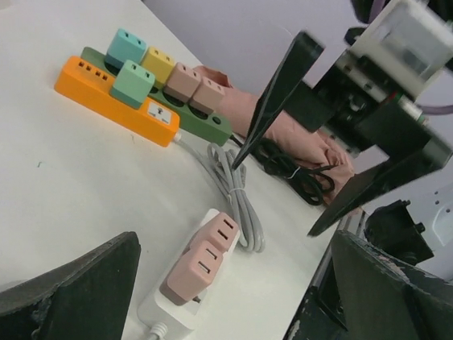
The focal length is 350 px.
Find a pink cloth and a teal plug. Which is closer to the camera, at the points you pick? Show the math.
Pink cloth: pixel (315, 151), depth ≈ 63.8 cm
Teal plug: pixel (133, 84), depth ≈ 42.4 cm
Compare the depths: 42.4 < 63.8
Closer: teal plug
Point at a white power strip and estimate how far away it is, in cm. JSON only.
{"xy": [180, 317], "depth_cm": 29.4}
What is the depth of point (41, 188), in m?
0.326
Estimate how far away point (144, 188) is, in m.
0.411
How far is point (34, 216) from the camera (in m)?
0.303
